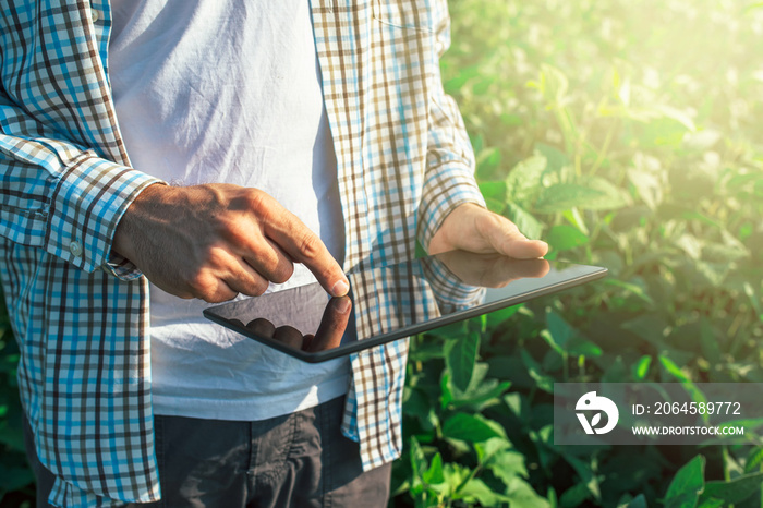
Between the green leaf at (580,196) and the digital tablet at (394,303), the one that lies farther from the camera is the green leaf.
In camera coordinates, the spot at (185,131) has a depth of 60 centimetres.
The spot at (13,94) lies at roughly 58 centimetres from the camera.
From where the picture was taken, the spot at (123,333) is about 60 centimetres away.
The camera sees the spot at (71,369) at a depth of 60 centimetres.
